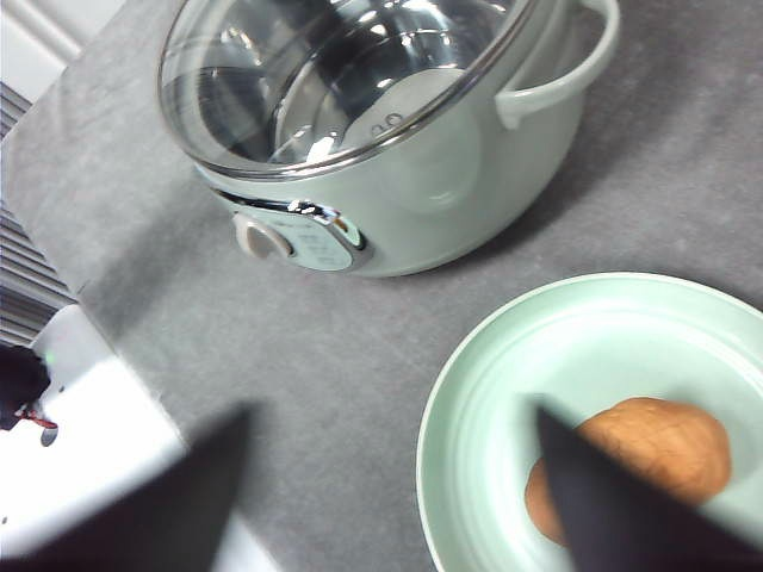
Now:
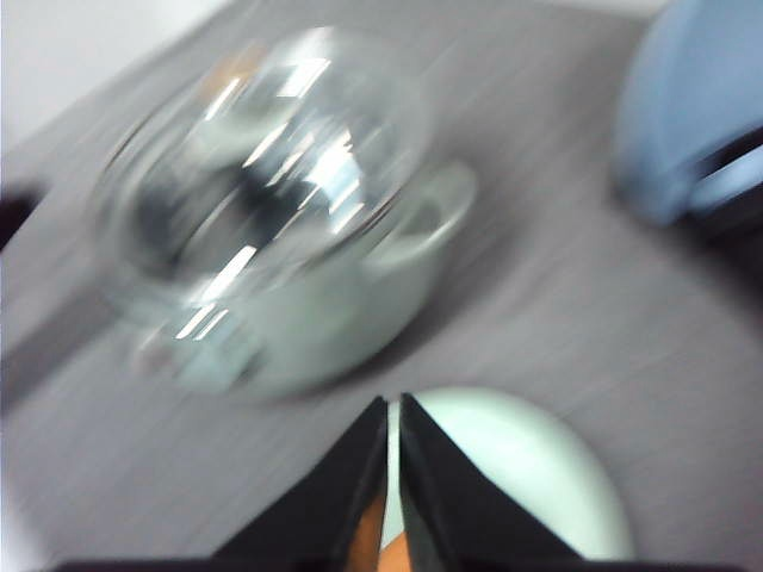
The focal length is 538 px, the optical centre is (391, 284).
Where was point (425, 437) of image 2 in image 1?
on the gripper
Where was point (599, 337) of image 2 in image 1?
out of view
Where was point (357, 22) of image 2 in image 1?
out of view
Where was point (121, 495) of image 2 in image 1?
[248, 385]
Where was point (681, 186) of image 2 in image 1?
out of view
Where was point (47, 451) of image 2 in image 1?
[175, 342]
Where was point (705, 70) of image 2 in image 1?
out of view
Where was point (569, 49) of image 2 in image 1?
out of view
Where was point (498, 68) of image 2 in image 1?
out of view
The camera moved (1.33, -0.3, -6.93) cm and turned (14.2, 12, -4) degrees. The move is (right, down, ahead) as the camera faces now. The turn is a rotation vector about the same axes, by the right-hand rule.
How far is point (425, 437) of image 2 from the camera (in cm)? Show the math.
Same point in image 1: it moves with the camera, so can't triangulate
Estimated depth ≈ 10.2 cm
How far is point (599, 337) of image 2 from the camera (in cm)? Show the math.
Same point in image 1: out of view, so can't triangulate
Estimated depth ≈ 40.5 cm
